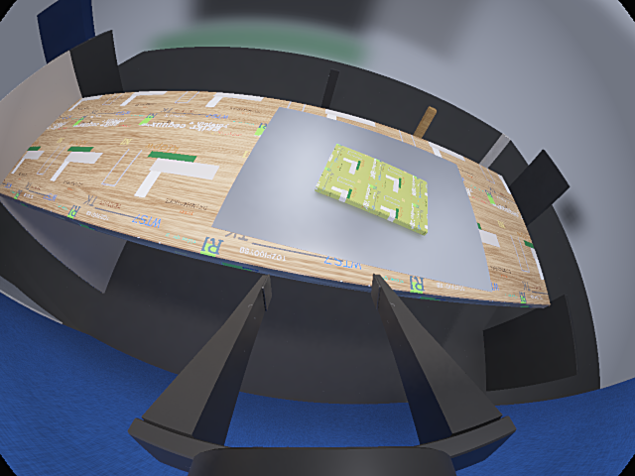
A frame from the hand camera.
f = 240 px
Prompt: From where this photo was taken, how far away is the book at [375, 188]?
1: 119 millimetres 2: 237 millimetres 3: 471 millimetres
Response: 3

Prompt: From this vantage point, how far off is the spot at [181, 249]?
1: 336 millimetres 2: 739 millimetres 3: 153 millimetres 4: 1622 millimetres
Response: 1

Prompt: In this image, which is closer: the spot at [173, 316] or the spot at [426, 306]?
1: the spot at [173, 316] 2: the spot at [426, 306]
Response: 1

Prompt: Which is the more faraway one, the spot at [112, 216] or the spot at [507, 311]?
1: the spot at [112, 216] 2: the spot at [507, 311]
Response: 2

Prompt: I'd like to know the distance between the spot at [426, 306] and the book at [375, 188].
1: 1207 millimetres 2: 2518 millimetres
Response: 1

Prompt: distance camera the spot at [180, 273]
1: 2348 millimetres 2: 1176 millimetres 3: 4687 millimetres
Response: 2

